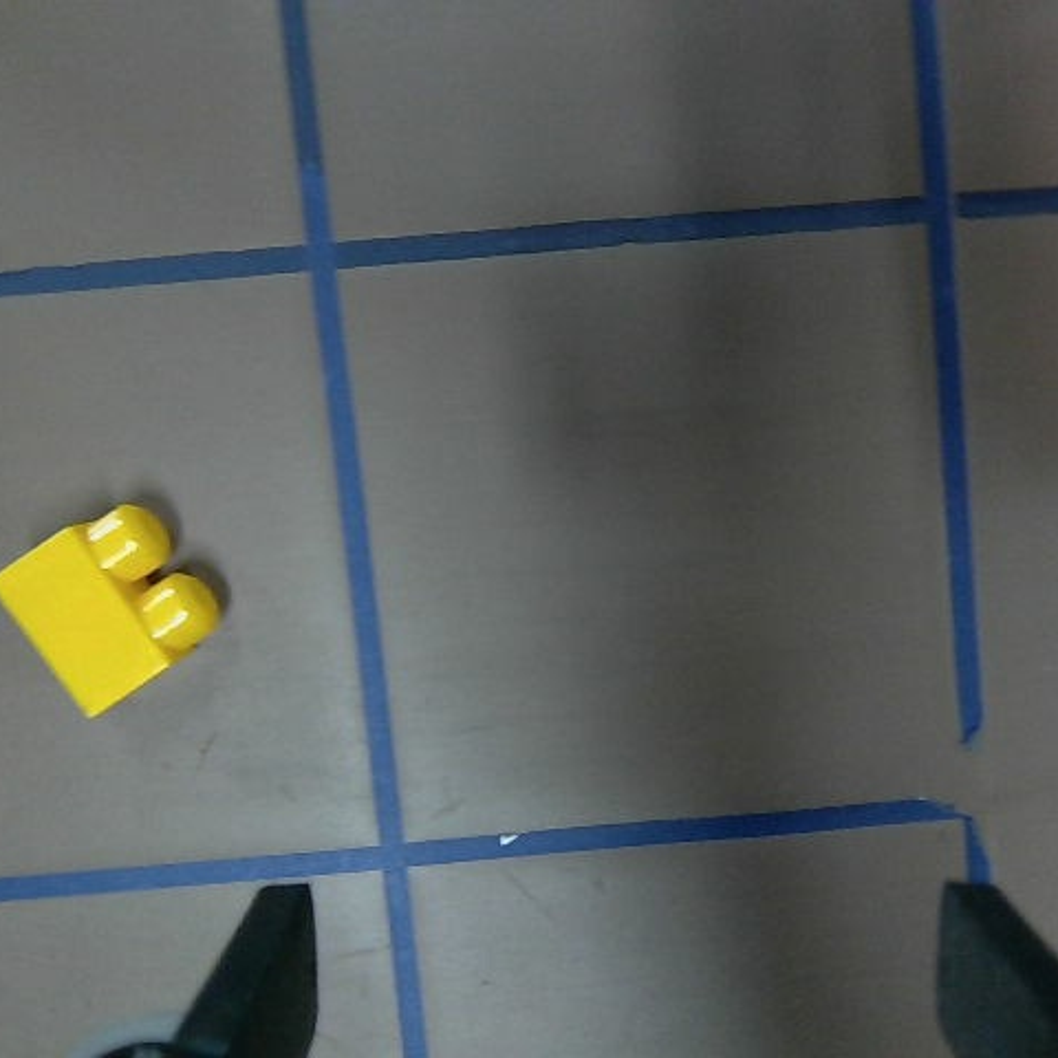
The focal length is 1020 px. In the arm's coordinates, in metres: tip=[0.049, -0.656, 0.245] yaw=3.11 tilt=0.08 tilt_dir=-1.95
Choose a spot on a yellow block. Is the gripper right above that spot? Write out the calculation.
Yellow block: at (104, 609)
Where the gripper would land: (574, 650)
Offset right in the picture ≈ -0.174 m
Offset up in the picture ≈ 0.024 m
Picture right, in the arm's axes = (cos(yaw), sin(yaw)) = (cos(3.11), sin(3.11)) = (-1.000, 0.032)
Picture up, in the arm's axes = (-sin(yaw), cos(yaw)) = (-0.032, -1.000)
Move = offset right · picture right + offset up · picture up = -0.174 · (-1.000, 0.032) + 0.024 · (-0.032, -1.000) = (0.173, -0.030) m
Goal = tip + move = (0.049, -0.656) + (0.173, -0.030) = (0.222, -0.686) m
Length of the move = √(0.173² + (-0.030)²) = 0.176 m
Lined up (within 0.02 m)? 0.176 ≥ 0.02, so no
